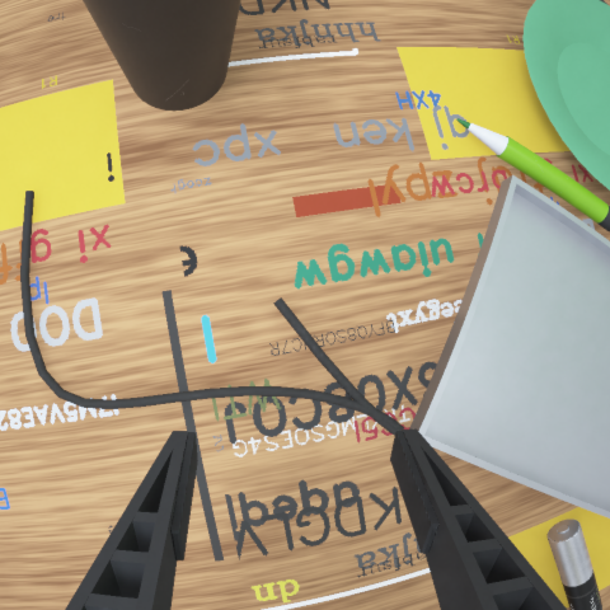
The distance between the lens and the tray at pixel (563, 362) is 20.6 cm.
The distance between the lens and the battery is 18.4 cm.
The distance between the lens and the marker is 20.6 cm.
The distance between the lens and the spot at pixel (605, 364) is 20.8 cm.
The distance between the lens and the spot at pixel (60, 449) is 19.1 cm.
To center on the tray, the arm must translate right.
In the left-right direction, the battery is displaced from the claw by 14.8 cm right.
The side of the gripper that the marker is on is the right.
